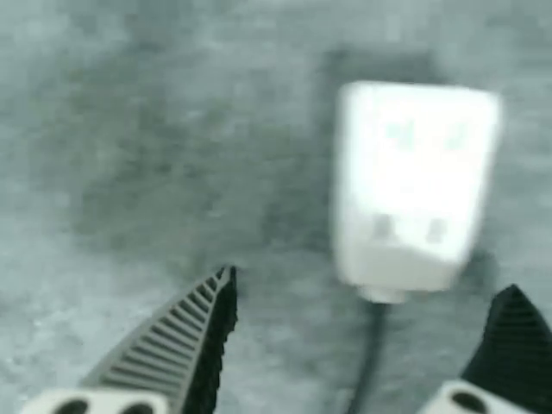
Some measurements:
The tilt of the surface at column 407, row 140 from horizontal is 1 degree.
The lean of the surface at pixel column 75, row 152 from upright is 90 degrees.
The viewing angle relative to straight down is 19 degrees.
